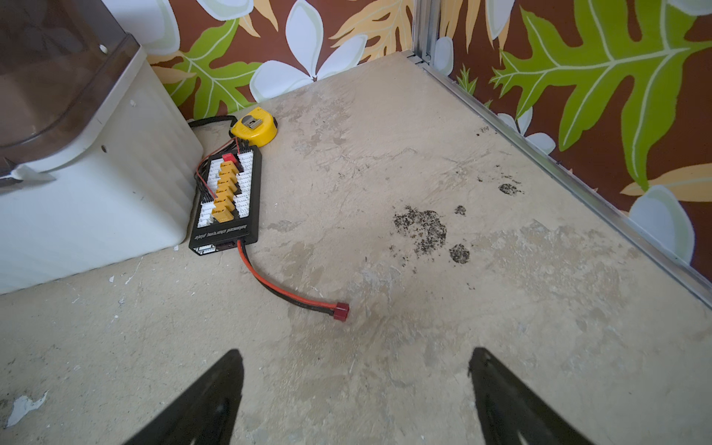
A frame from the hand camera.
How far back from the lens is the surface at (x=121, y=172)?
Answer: The depth is 21.0 cm.
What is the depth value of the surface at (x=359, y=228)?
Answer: Roughly 26.9 cm from the viewpoint.
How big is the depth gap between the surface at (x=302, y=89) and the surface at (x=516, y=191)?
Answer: 16.7 cm.
